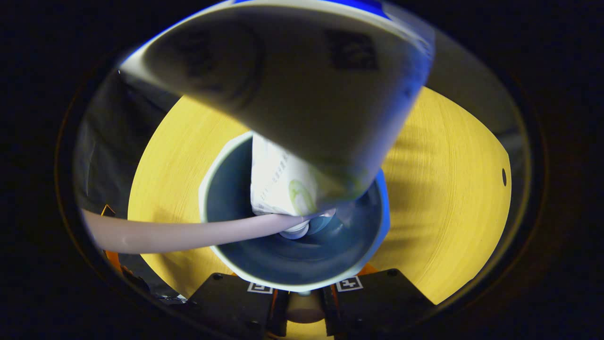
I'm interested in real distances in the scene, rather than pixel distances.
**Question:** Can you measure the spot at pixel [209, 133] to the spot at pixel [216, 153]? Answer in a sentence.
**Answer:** A string stretched from the spot at pixel [209, 133] to the spot at pixel [216, 153] would measure 2.6 in.

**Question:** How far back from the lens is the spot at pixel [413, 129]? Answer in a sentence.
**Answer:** From the lens, the spot at pixel [413, 129] is about 8.2 in away.

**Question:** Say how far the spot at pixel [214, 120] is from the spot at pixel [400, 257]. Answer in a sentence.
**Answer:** The Euclidean distance from the spot at pixel [214, 120] to the spot at pixel [400, 257] measures 17.4 in.

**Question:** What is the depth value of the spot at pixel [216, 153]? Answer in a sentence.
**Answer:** From where the picture was taken, the spot at pixel [216, 153] is about 9.4 in away.

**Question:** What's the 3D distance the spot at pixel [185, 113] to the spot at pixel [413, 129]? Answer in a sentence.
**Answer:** distance from the spot at pixel [185, 113] to the spot at pixel [413, 129] is roughly 21.1 in

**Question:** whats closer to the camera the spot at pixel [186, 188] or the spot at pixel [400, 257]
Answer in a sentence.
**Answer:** Between the spot at pixel [400, 257] and the spot at pixel [186, 188], the nearer to the camera turns out to be the spot at pixel [400, 257].

